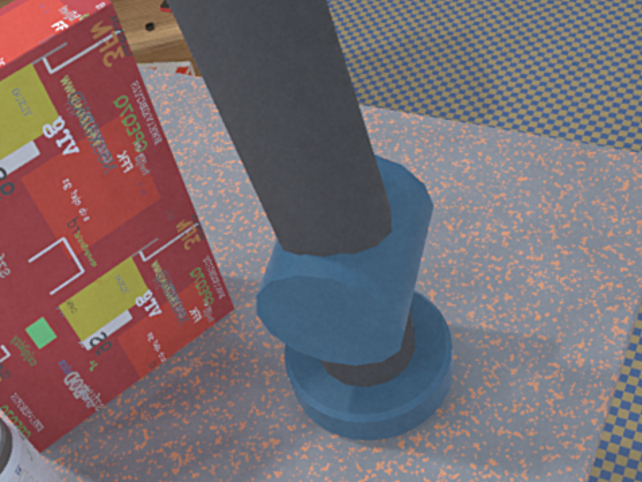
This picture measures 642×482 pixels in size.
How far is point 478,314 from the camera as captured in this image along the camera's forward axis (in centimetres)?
68.8

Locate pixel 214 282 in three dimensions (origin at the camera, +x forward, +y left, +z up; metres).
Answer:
(0.692, 0.085, -0.033)

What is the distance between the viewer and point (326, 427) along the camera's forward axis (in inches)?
24.95

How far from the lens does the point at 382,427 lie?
614 millimetres

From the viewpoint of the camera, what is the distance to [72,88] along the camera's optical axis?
511 mm

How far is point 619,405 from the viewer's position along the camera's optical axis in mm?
1511

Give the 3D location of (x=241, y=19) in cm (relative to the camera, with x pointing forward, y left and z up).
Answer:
(39.2, 3.6, 10.0)

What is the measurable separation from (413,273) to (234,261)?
257 mm

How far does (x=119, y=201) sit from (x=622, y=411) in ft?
3.84

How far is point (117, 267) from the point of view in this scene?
2.015ft

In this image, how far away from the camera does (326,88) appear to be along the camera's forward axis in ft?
1.43

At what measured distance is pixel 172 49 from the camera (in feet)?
5.88

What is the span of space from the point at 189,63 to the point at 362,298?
1270mm

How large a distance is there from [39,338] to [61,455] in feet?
0.38

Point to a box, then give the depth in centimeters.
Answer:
(24,206), 53.4 centimeters

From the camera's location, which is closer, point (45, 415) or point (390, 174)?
point (390, 174)

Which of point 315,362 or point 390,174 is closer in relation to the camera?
point 390,174
